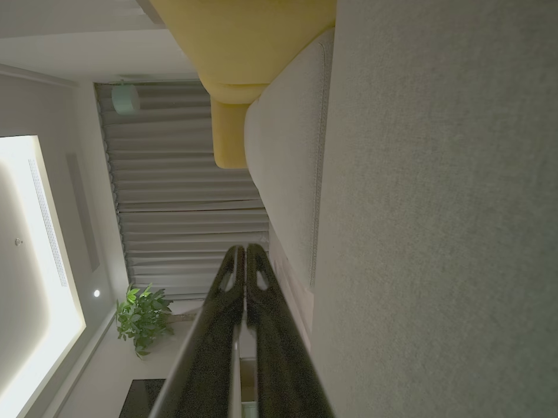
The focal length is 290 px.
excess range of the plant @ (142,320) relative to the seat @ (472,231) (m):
3.02
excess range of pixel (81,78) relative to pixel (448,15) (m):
2.73
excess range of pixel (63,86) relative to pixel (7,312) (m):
1.16
